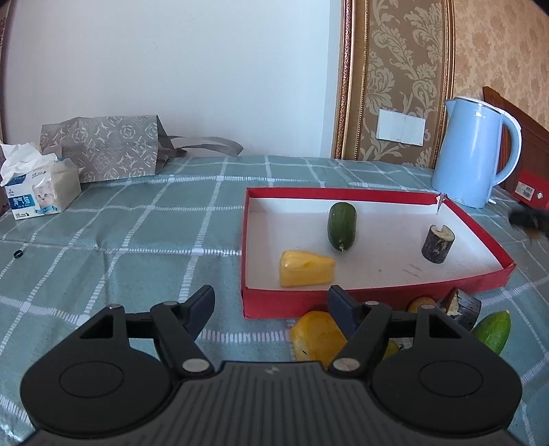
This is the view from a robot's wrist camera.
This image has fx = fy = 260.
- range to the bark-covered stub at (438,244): 24.7 cm
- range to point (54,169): 29.8 cm
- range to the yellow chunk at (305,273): 21.2 cm
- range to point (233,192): 40.2 cm
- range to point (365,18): 48.4 cm
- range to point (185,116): 67.8 cm
